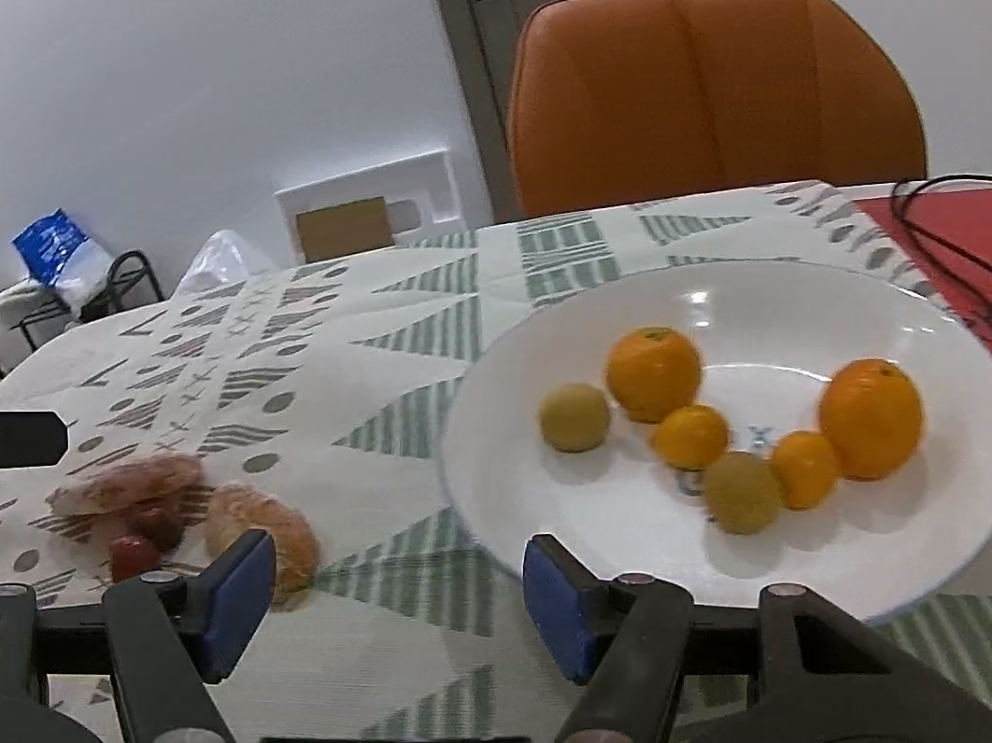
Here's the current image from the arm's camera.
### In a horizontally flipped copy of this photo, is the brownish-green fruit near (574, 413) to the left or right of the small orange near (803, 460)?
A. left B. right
B

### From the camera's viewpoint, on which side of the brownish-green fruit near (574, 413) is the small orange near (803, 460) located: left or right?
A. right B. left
A

